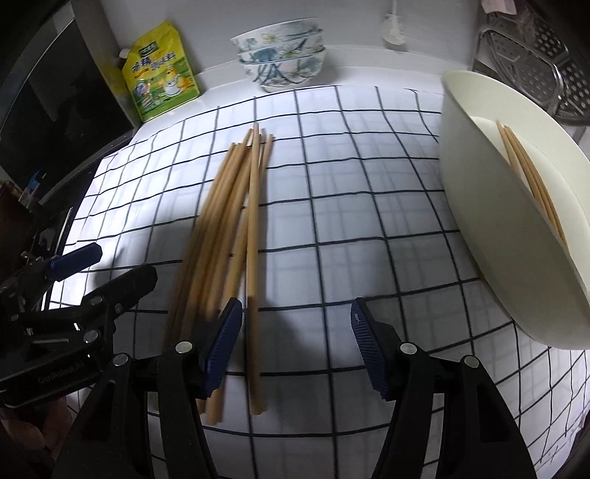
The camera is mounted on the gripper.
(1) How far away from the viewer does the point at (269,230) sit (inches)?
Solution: 6.2 inches.
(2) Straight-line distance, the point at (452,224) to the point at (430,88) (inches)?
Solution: 11.3 inches.
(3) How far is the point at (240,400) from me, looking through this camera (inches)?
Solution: 4.3 inches.
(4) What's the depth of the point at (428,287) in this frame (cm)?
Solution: 12.5 centimeters.
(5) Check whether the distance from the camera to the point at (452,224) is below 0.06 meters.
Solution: No.
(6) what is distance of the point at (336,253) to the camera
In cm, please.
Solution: 14.3 centimeters.
